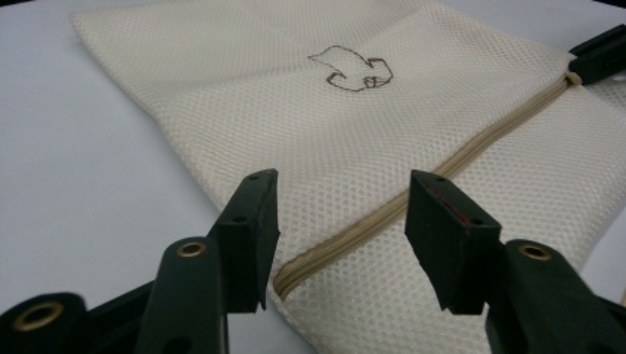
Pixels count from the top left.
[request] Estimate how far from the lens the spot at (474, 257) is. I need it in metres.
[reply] 0.071 m.
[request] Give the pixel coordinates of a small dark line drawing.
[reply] (352, 68)
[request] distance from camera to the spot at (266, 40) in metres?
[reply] 0.288 m.
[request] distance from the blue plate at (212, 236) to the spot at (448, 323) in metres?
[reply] I can't tell, because I don't see any blue plate.
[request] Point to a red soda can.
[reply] I don't see the red soda can anywhere in the frame.
